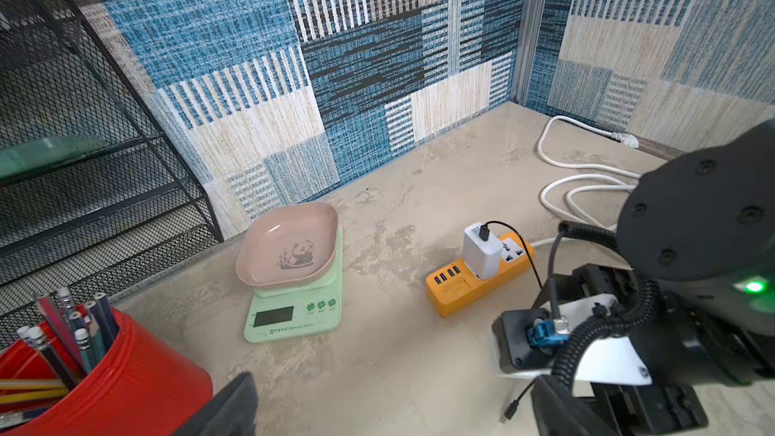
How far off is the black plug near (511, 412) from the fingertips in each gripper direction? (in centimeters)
Right by 11.8 cm, then down by 21.0 cm, then forward by 12.3 cm.
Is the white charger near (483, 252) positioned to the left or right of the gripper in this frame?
Right.
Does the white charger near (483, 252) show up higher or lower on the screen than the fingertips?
Higher.
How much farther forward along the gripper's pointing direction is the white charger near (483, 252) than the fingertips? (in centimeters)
24.3 cm.
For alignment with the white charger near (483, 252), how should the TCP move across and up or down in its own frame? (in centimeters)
Right by 10.6 cm, then down by 10.2 cm.
